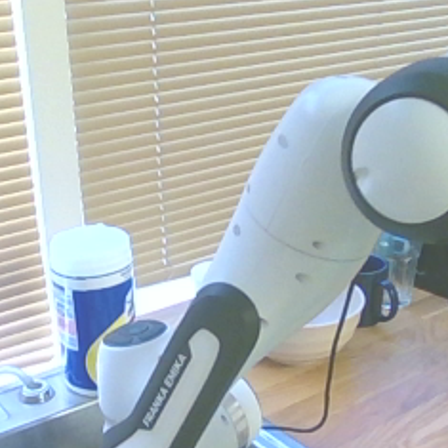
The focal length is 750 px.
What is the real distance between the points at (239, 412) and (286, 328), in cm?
16.1
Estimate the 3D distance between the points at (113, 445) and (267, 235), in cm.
23.8
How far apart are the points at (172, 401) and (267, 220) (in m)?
0.166
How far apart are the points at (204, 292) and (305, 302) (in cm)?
7.6
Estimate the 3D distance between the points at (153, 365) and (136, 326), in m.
0.053
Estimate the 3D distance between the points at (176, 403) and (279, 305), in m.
0.118
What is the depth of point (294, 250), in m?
0.542
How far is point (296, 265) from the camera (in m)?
0.547
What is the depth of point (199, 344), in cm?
57.9
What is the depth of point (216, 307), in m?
0.563
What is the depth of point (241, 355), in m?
0.564
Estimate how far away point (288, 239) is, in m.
0.545
